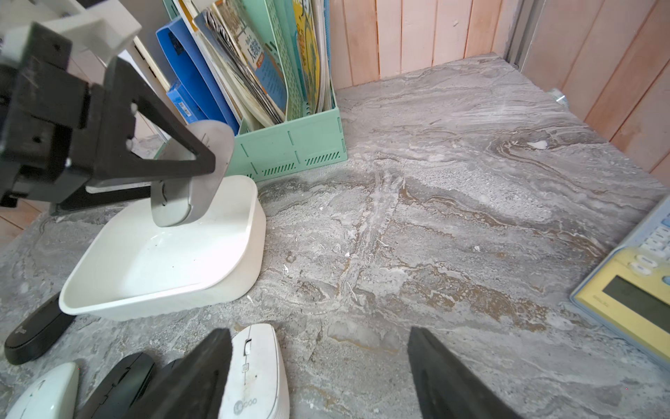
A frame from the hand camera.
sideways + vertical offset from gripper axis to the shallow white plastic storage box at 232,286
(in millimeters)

The in-plane displacement from the gripper axis to the shallow white plastic storage box at 232,286 amounts to 107 millimeters to the left and 106 millimeters down.

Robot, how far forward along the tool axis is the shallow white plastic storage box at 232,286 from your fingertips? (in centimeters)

Looks like 13.7 centimeters.

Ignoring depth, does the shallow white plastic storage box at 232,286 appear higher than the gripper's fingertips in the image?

Yes.

